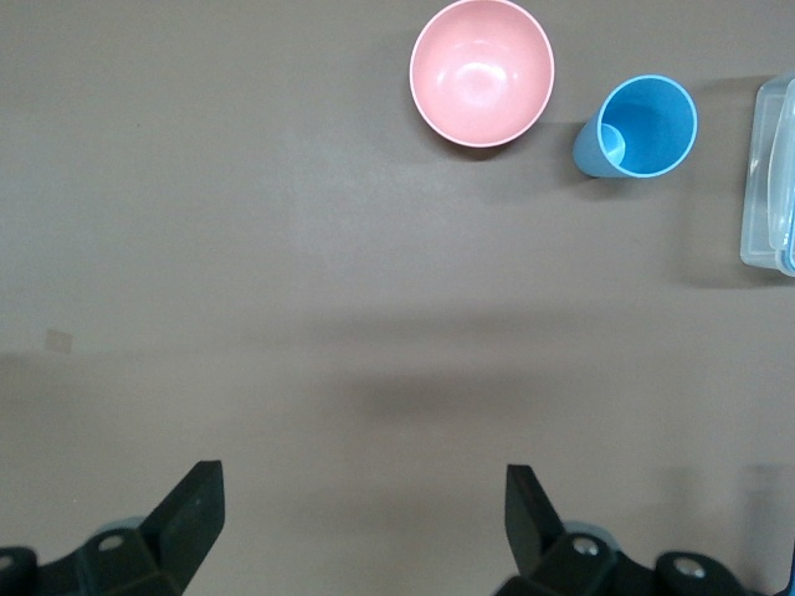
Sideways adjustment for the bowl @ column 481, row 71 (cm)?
9.5 cm to the right

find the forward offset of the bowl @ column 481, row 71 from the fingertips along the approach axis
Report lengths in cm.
approximately 34.7 cm

